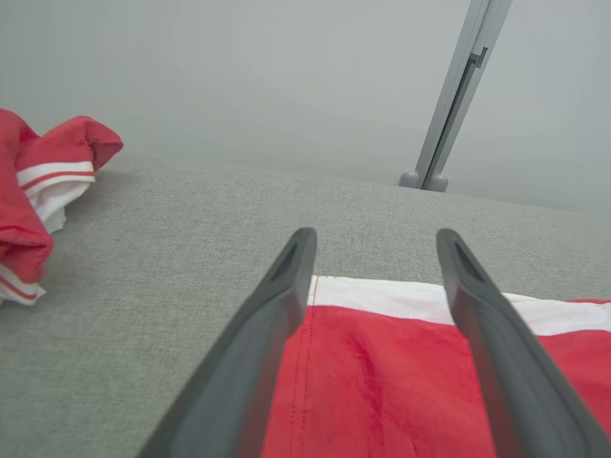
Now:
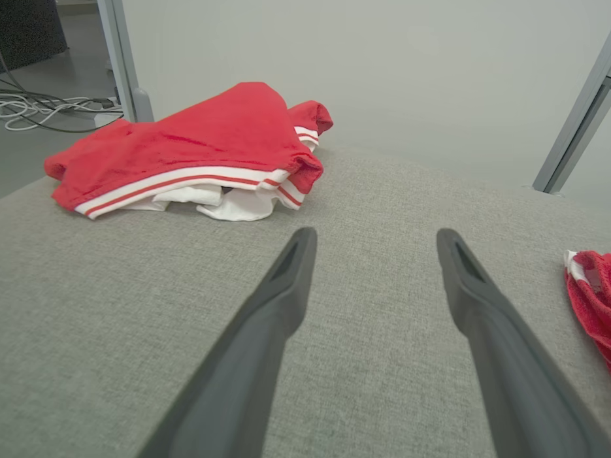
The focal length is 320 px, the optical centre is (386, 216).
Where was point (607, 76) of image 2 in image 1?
[471, 53]
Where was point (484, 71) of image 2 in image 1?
[345, 52]
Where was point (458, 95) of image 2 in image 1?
[321, 80]
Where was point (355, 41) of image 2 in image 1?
[181, 19]
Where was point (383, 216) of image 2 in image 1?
[187, 278]
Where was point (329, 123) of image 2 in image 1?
[116, 144]
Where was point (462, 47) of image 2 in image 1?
[316, 24]
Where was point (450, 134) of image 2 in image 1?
[321, 125]
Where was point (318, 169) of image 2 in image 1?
[40, 246]
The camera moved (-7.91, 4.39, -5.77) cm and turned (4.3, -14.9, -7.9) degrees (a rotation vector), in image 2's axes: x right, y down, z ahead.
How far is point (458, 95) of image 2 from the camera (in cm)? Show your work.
In image 1: (321, 80)
Lens distortion: small
Corrected for the turn = (321, 80) rotated by (-4.3, 14.9, 7.9) degrees = (422, 107)
Parallax in x = 422 - 458 = -36 px
Pixels from centre = 422 - 386 = 36 px
Depth = (focal length · move right - pixels from centre · move ahead) / parallax = (320 · (-7.91) - 36 · (-5.77)) / (-36) = (-2531.2 - (-207.72)) / (-36) = -2323.48 / (-36) = 64.5 cm
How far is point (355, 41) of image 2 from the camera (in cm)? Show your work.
In image 1: (181, 19)
Lens distortion: too large to triangulate
Depth ≈ 62.4 cm
